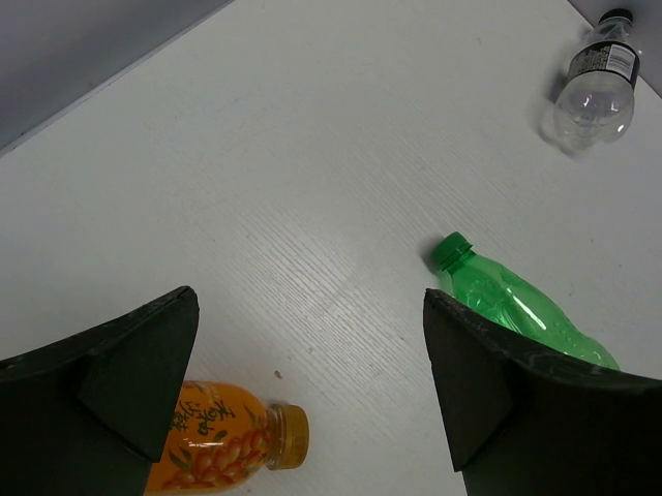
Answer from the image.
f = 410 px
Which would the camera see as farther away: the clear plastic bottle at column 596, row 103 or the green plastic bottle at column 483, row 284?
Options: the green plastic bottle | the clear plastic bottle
the clear plastic bottle
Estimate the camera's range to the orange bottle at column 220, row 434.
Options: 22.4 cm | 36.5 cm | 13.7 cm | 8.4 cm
22.4 cm
